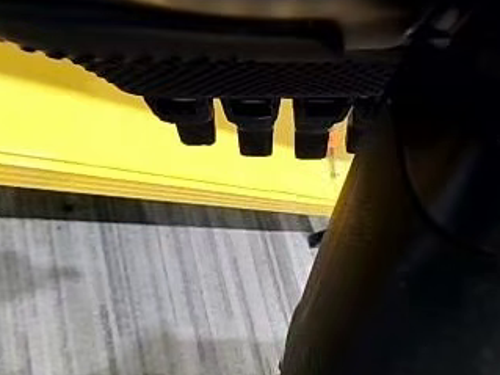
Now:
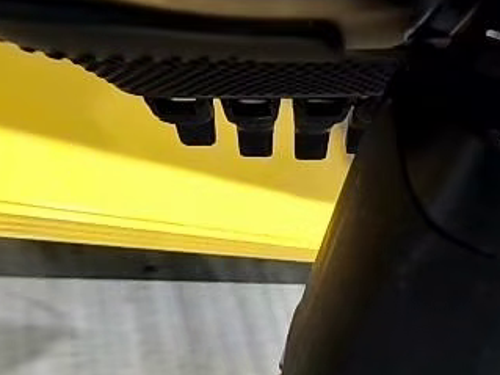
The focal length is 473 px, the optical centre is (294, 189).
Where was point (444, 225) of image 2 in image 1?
on the gripper
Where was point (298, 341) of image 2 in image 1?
on the gripper
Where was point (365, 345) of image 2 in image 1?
on the gripper
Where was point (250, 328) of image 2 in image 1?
[186, 275]
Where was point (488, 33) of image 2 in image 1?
on the gripper
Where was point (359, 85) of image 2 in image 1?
on the gripper
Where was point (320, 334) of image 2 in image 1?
on the gripper
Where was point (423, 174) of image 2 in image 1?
on the gripper
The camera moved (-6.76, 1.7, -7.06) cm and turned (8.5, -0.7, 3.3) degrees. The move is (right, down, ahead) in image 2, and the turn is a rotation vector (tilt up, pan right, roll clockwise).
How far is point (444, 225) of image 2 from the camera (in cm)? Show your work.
In image 1: it moves with the camera, so can't triangulate
Depth by eye ≈ 7.0 cm
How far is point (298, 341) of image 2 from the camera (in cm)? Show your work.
In image 1: it moves with the camera, so can't triangulate
Depth by eye ≈ 9.6 cm
